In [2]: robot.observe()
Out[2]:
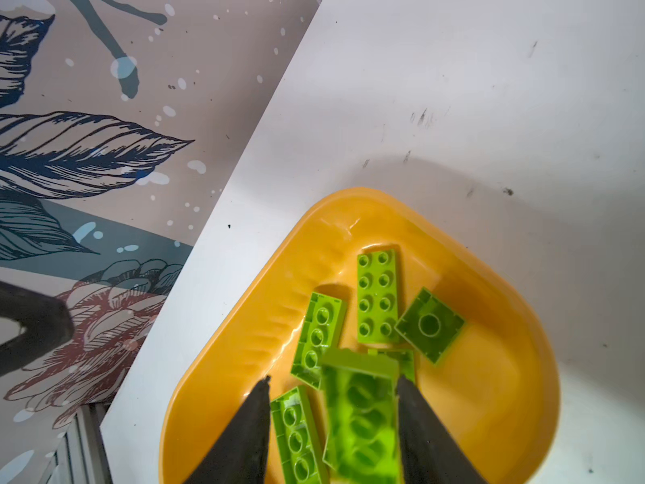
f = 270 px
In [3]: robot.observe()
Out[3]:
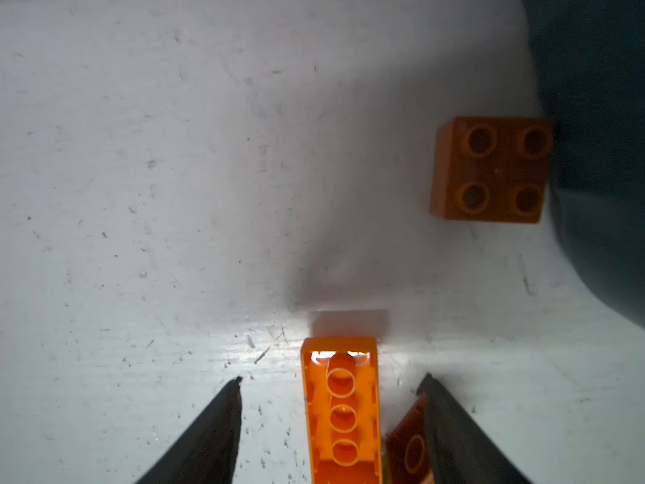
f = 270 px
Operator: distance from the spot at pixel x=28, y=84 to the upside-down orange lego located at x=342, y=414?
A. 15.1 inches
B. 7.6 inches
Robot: B.
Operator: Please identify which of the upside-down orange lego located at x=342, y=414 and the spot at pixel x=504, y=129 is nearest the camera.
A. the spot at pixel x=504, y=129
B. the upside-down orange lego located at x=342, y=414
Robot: A.
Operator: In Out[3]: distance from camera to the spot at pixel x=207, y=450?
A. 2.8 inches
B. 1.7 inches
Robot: A.
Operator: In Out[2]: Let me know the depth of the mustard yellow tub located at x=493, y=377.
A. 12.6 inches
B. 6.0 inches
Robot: B.
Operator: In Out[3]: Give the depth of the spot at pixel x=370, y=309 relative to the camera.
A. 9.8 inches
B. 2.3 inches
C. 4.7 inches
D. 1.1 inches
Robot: C.
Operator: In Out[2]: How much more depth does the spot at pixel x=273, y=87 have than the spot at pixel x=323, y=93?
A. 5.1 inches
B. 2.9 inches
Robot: A.
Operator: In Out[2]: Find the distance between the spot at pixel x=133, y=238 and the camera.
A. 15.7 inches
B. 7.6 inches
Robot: A.
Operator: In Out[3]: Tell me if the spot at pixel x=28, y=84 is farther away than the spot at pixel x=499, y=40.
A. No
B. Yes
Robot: B.
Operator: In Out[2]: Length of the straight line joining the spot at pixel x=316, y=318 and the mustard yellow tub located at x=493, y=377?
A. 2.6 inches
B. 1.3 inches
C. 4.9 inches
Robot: C.
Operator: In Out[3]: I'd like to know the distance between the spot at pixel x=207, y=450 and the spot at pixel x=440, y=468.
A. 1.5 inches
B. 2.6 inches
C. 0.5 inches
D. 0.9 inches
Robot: B.
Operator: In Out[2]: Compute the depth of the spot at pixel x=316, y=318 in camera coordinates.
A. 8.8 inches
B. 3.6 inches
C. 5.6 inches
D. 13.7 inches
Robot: A.
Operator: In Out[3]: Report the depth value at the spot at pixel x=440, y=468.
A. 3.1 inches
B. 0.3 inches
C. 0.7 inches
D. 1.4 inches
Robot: A.
